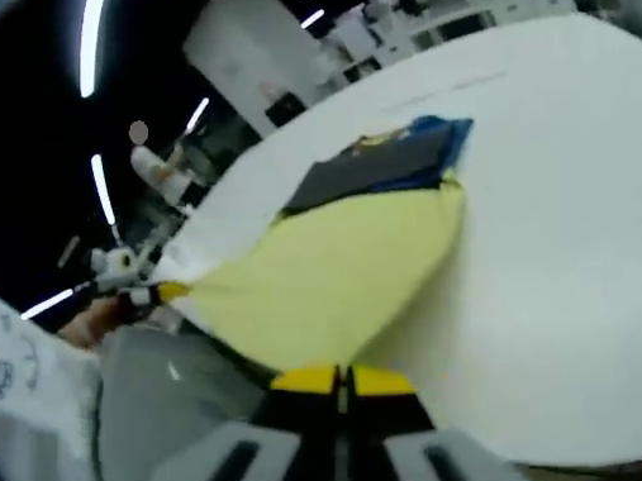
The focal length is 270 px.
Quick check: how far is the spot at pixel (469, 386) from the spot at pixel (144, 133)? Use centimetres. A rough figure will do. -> 621 cm
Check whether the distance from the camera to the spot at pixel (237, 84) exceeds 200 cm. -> yes
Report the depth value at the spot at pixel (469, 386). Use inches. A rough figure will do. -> 5 in or so.
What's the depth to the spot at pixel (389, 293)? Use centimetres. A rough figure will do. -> 21 cm, roughly.
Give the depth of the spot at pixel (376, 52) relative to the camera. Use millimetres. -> About 1955 mm from the camera.
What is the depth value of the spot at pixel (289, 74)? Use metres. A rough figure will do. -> The spot at pixel (289, 74) sits about 2.50 m away.
